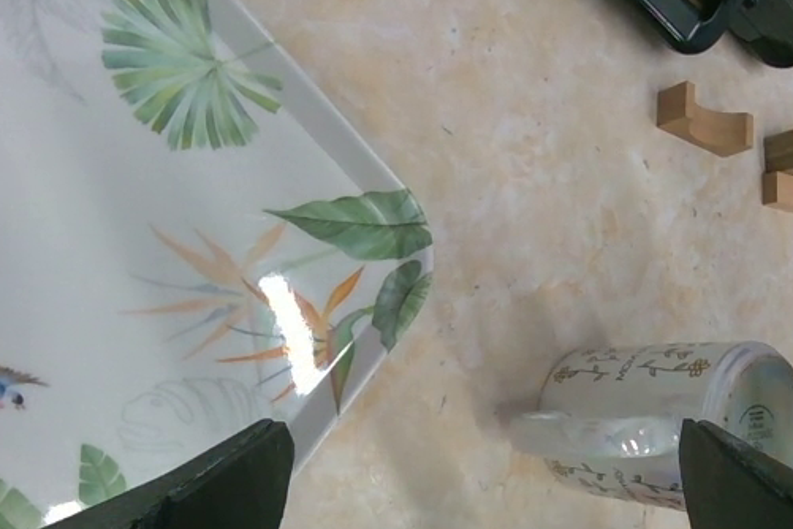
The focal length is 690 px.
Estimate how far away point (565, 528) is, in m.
0.405
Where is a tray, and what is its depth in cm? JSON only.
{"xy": [114, 238], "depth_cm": 26.6}
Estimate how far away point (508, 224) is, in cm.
38.8
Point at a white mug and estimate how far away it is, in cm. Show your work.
Pixel: (622, 393)
Edge pixels: (658, 346), (662, 506)
Span in pixels = √((662 - 658)² + (506 - 346)²) = 160 px
Actual span ≈ 8.0 cm
Depth = focal length · actual span / span in pixels = 690 · 8.0 / 160 = 34.5 cm
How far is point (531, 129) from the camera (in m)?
0.400
